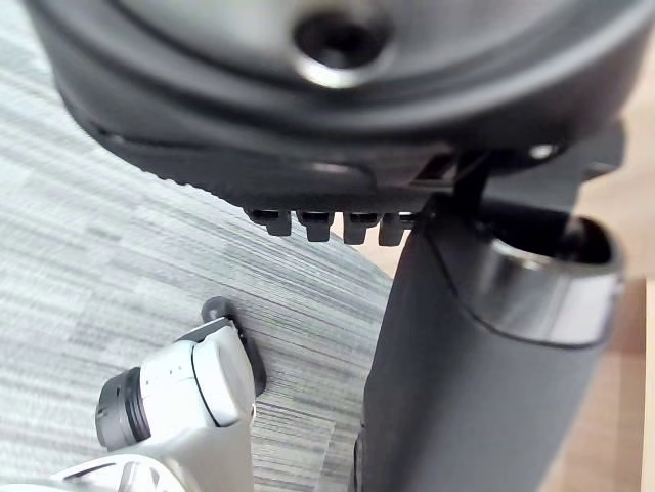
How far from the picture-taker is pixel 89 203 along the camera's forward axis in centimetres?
49.1

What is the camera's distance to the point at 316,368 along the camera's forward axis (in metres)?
0.619

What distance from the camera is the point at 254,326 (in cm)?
58.0

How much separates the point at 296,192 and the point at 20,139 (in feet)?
2.106

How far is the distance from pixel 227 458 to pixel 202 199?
1.492 ft

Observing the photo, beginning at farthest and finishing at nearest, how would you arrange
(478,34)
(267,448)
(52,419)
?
1. (267,448)
2. (52,419)
3. (478,34)

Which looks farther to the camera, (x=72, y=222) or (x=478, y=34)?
(x=72, y=222)

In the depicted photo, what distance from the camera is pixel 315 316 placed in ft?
2.070

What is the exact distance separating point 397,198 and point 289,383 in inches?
23.32

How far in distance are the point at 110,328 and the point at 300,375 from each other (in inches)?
13.08

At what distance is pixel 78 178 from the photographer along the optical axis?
1.602 feet

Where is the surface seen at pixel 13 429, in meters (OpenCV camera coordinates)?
(-0.468, 0.241, 0.420)

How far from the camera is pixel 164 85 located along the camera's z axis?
4.4 cm

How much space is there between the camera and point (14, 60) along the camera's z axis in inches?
18.28

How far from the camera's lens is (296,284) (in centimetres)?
62.2

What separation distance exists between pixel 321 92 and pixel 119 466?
0.253 meters

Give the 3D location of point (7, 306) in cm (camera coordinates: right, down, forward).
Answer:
(-48.5, 6.7, 43.5)

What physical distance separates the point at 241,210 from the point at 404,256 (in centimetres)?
57.3

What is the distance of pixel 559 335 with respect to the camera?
0.042 metres

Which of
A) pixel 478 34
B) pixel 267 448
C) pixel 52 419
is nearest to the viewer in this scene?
pixel 478 34

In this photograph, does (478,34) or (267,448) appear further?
(267,448)

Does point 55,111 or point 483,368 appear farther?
point 55,111

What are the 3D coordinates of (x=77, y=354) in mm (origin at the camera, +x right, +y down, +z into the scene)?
(-404, 142, 465)
